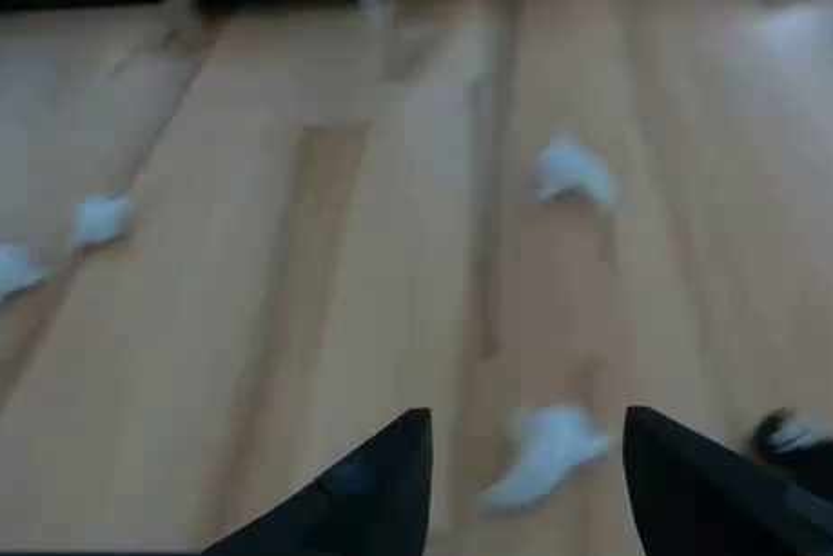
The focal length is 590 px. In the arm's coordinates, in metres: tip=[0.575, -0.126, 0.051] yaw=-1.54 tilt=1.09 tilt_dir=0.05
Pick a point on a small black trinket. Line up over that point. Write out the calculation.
Small black trinket: pixel (812, 453)
Where the gripper would land: (516, 532)
Offset right in the image ≈ 0.071 m
Offset up in the image ≈ 0.014 m
Image right, in the arm's axes = (cos(yaw), sin(yaw)) = (cos(-1.54), sin(-1.54)) = (0.031, -1.000)
Image up, in the arm's axes = (-sin(yaw), cos(yaw)) = (1.000, 0.031)
Move = offset right × image right + offset up × image up = 0.071 × (0.031, -1.000) + 0.014 × (1.000, 0.031) = (0.016, -0.071) m
Goal = tip + move = (0.575, -0.126) + (0.016, -0.071) = (0.591, -0.197) m
Length of the move = √(0.016² + (-0.071)²) = 0.073 m
Lined up before the move (within 0.02 m)? 0.073 ≥ 0.02, so no
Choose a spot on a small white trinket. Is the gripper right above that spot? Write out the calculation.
Small white trinket: pixel (547, 451)
Where the gripper would land: (516, 532)
Offset right in the image ≈ 0.009 m
Offset up in the image ≈ 0.021 m
Image right, in the arm's axes = (cos(yaw), sin(yaw)) = (cos(-1.54), sin(-1.54)) = (0.031, -1.000)
Image up, in the arm's axes = (-sin(yaw), cos(yaw)) = (1.000, 0.031)
Move = offset right × image right + offset up × image up = 0.009 × (0.031, -1.000) + 0.021 × (1.000, 0.031) = (0.021, -0.008) m
Goal = tip + move = (0.575, -0.126) + (0.021, -0.008) = (0.596, -0.134) m
Length of the move = √(0.021² + (-0.008)²) = 0.022 m
Lined up (within 0.02 m)? 0.022 ≥ 0.02, so no
